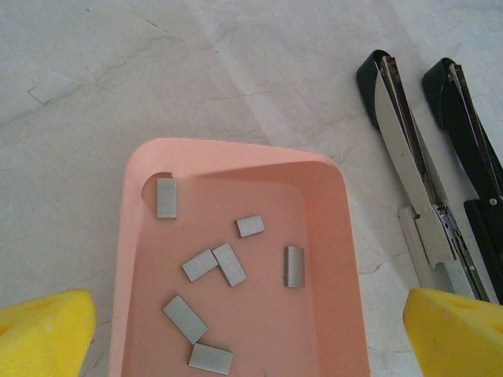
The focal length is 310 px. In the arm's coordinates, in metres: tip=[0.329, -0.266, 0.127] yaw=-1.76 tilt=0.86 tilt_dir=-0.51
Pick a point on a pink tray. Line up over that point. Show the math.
Pink tray: pixel (236, 155)
Spot straight below the gripper: (190, 303)
Offset right in the picture ≈ 0.017 m
Offset up in the picture ≈ 0.085 m
Picture right, in the arm's axes = (cos(yaw), sin(yaw)) = (cos(-1.76), sin(-1.76)) = (-0.188, -0.982)
Picture up, in the arm's axes = (-sin(yaw), cos(yaw)) = (0.982, -0.188)
Move = offset right × picture right + offset up × picture up = 0.017 × (-0.188, -0.982) + 0.085 × (0.982, -0.188) = (0.080, -0.033) m
New position = tip + move = (0.329, -0.266) + (0.080, -0.033) = (0.409, -0.299) m
Length of the move = √(0.080² + (-0.033)²) = 0.087 m
Lined up already (within 0.02 m)? 0.087 ≥ 0.02, so no
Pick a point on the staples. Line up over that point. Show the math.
Staples: pixel (229, 264)
Spot straight below the gripper: (190, 303)
Offset right in the picture ≈ 0.023 m
Offset up in the picture ≈ 0.024 m
Picture right, in the arm's axes = (cos(yaw), sin(yaw)) = (cos(-1.76), sin(-1.76)) = (-0.188, -0.982)
Picture up, in the arm's axes = (-sin(yaw), cos(yaw)) = (0.982, -0.188)
Move = offset right × picture right + offset up × picture up = 0.023 × (-0.188, -0.982) + 0.024 × (0.982, -0.188) = (0.019, -0.027) m
New position = tip + move = (0.329, -0.266) + (0.019, -0.027) = (0.348, -0.293) m
Length of the move = √(0.019² + (-0.027)²) = 0.033 m
Lined up already (within 0.02 m)? 0.033 ≥ 0.02, so no
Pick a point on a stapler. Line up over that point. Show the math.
Stapler: pixel (409, 158)
Spot straight below the gripper: (190, 303)
Offset right in the picture ≈ 0.163 m
Offset up in the picture ≈ 0.109 m
Picture right, in the arm's axes = (cos(yaw), sin(yaw)) = (cos(-1.76), sin(-1.76)) = (-0.188, -0.982)
Picture up, in the arm's axes = (-sin(yaw), cos(yaw)) = (0.982, -0.188)
Move = offset right × picture right + offset up × picture up = 0.163 × (-0.188, -0.982) + 0.109 × (0.982, -0.188) = (0.076, -0.181) m
New position = tip + move = (0.329, -0.266) + (0.076, -0.181) = (0.405, -0.447) m
Length of the move = √(0.076² + (-0.181)²) = 0.196 m
Lined up already (within 0.02 m)? 0.196 ≥ 0.02, so no
